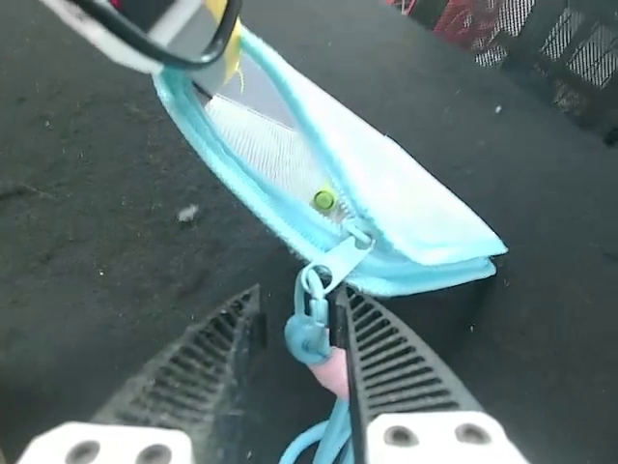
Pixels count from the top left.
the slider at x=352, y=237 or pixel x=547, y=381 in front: The slider at x=352, y=237
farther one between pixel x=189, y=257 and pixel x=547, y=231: Pixel x=547, y=231
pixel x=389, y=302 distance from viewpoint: 10.2 inches
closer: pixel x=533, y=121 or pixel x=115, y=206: Pixel x=115, y=206
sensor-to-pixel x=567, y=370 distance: 9.8 inches
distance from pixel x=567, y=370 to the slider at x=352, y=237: 7.2 inches
